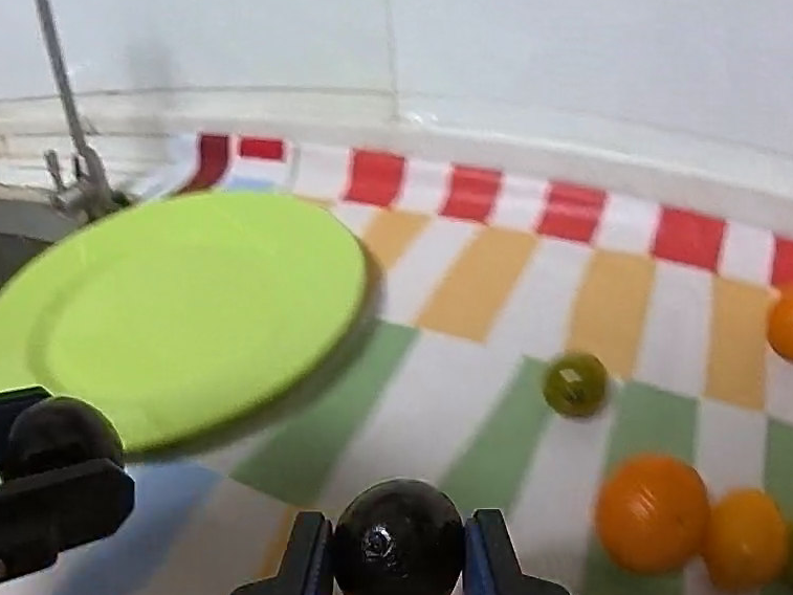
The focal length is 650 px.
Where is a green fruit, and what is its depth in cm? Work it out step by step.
Location: (574, 383)
Opposite edges: (541, 384), (609, 384)
Span in pixels = 609 - 541 = 68 px
Physical span ≈ 2.8 cm
Distance from the camera = focal length * physical span / span in pixels = 650 * 2.8 / 68 = 26.8 cm
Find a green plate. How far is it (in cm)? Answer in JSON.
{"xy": [179, 317], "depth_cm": 33.1}
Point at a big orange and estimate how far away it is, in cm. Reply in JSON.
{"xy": [653, 511], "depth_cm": 19.2}
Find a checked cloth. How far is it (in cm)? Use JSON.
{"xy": [703, 286], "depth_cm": 33.3}
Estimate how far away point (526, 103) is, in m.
0.383
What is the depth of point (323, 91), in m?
0.435
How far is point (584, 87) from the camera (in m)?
0.361
